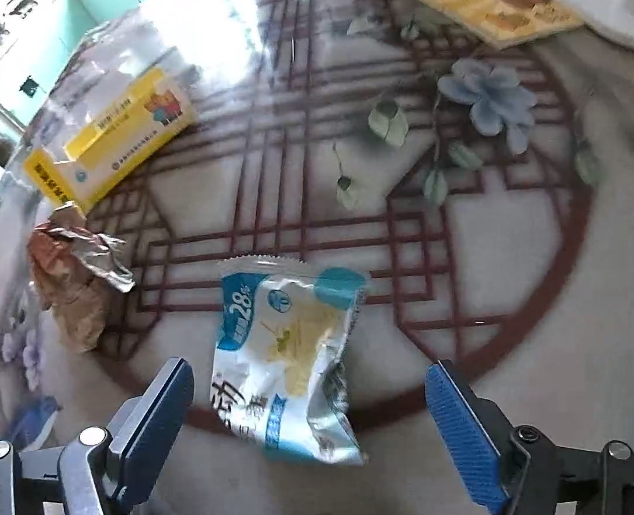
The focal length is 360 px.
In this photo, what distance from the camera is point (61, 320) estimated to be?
7.09 inches

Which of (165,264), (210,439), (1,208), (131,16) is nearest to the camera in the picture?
(210,439)

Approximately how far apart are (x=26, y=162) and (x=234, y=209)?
0.190m

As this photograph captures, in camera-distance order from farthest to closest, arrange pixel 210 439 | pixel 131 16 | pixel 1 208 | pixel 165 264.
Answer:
1. pixel 131 16
2. pixel 1 208
3. pixel 165 264
4. pixel 210 439

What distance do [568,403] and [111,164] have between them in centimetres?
33.5

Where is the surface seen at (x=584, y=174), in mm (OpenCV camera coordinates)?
(164, -51, 170)

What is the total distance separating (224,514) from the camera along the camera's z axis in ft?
0.474

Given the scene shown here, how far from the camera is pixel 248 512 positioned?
0.143 m

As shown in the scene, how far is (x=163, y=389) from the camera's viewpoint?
90 mm

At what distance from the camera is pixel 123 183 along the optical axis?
0.259 m

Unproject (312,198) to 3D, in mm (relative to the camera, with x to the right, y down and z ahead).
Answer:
(-3, -34, 206)

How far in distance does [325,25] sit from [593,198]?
26.7 cm

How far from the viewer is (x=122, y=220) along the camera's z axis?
242mm

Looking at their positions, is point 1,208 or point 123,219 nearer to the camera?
point 123,219

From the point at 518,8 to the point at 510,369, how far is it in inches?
12.43

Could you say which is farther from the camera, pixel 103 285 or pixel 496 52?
pixel 496 52

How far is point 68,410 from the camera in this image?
0.188m

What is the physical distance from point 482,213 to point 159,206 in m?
0.210

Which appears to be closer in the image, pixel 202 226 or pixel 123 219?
pixel 202 226

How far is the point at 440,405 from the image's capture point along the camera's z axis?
0.100m

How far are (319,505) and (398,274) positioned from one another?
0.394 ft

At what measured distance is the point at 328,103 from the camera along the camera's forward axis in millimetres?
236

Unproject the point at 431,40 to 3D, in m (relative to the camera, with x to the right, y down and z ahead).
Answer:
(0.095, -0.178, 0.244)
